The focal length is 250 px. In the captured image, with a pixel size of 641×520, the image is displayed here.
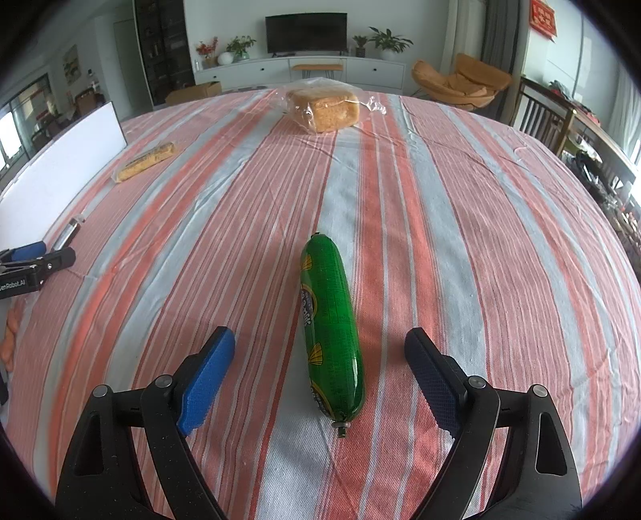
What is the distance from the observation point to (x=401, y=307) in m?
0.13

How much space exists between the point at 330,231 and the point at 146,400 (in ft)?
0.46

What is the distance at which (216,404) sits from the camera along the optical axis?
9.8 centimetres

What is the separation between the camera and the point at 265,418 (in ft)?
0.31

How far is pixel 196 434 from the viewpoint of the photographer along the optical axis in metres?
0.09

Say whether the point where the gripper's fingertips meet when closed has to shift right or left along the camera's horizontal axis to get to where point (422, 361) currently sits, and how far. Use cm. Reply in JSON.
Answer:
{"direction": "right", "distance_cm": 4.3}

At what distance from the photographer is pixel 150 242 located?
0.536 ft

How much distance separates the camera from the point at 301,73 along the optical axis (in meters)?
2.03

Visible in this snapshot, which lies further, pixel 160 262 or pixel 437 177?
pixel 437 177

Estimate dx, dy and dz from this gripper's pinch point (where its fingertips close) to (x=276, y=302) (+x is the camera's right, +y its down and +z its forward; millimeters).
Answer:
(-23, -16, 3)

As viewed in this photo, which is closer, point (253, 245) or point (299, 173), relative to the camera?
point (253, 245)

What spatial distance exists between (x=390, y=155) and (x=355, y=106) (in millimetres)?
85

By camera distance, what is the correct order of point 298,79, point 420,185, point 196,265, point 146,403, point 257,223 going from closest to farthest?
point 146,403 → point 196,265 → point 257,223 → point 420,185 → point 298,79

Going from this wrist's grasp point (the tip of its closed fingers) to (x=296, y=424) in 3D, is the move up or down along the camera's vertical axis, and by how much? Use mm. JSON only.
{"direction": "down", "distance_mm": 34}

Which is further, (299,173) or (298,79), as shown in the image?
(298,79)

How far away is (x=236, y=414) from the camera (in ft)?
0.31

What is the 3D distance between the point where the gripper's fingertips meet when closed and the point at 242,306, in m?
0.04

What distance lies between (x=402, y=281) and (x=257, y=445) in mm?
117

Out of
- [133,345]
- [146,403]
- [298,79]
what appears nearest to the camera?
[146,403]

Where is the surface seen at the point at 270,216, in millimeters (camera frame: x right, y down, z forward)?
(-34, -35, 174)

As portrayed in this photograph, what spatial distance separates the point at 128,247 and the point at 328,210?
16.7 centimetres

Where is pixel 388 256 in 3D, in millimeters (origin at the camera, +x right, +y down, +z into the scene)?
(44, -5, 150)

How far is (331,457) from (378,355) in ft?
0.18

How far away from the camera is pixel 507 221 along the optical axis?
0.568 feet

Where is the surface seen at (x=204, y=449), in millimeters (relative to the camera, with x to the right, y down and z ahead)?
(-52, 86, 83)

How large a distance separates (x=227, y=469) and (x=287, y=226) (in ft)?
0.49

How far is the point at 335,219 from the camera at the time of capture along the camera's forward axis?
170 millimetres
